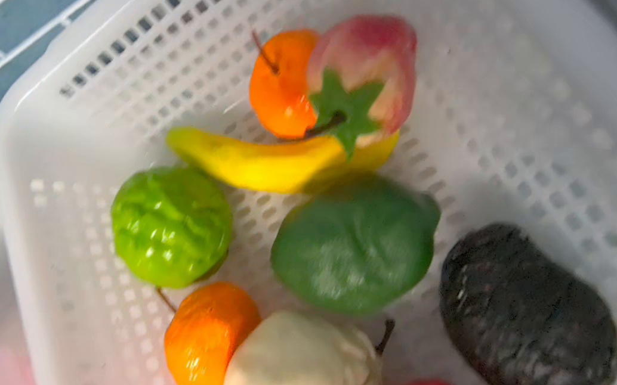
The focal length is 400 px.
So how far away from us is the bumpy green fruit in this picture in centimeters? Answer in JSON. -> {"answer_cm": 21}
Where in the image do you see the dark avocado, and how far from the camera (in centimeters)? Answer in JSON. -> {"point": [528, 318], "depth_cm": 18}
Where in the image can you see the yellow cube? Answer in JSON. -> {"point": null}
